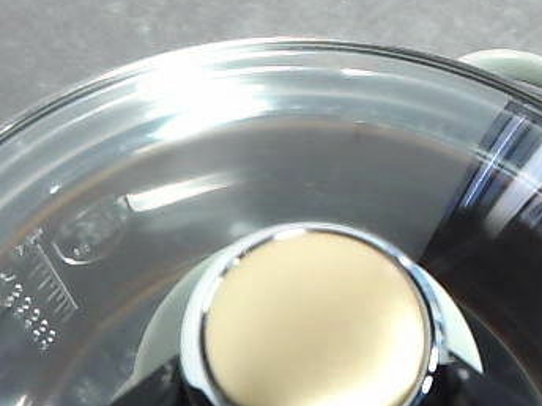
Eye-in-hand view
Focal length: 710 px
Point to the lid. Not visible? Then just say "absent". (273,328)
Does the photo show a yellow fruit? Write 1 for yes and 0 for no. 0
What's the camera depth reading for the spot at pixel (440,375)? 118 millimetres
